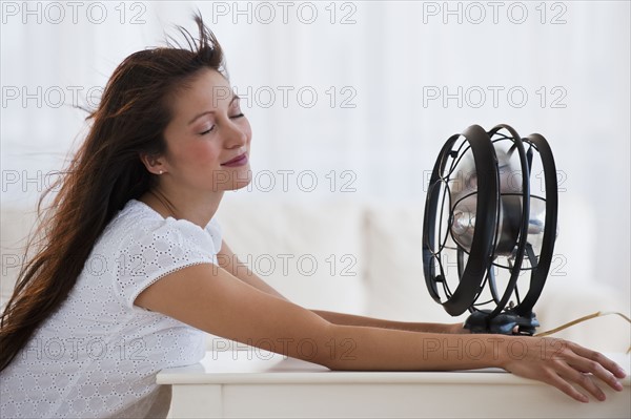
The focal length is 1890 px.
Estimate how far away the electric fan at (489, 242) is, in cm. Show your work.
Edges: (498, 124), (486, 333)
Physical size ≈ 32.9 cm
Size in the image = sqrt((498 - 486)^2 + (333 - 124)^2) = 209 px
Distance from the camera = focal length * physical size / size in the image = 1890 * 32.9 / 209 = 297.5 cm
